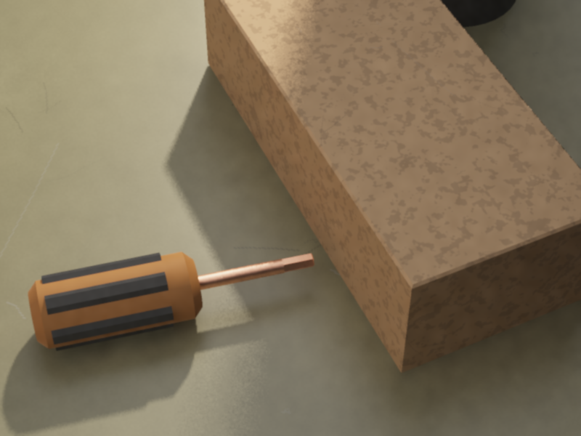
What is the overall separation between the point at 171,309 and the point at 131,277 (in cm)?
1.6

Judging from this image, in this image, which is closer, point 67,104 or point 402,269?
point 402,269

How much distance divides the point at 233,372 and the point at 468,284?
0.079 m

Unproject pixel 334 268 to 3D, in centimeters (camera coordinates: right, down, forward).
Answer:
(1.5, 1.7, 42.3)

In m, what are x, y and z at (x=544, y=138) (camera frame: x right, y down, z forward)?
(0.080, -0.025, 0.399)

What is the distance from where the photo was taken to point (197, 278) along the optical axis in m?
0.396

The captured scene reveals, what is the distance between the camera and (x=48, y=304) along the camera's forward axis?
38.5cm

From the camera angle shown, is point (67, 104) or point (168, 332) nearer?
point (168, 332)

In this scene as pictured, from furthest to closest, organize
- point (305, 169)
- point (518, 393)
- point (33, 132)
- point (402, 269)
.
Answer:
point (33, 132), point (305, 169), point (518, 393), point (402, 269)

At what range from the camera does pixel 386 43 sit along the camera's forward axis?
42.7 cm

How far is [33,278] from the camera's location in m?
0.420

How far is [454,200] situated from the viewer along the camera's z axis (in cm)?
38.2

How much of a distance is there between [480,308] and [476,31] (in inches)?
5.90

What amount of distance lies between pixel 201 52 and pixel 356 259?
13.2cm

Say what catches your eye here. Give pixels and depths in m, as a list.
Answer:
- screwdriver [131, 296]: 0.390 m

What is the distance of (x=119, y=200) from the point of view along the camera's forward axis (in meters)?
0.442

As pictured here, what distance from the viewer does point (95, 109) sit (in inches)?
18.52

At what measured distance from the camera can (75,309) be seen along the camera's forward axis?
1.271ft
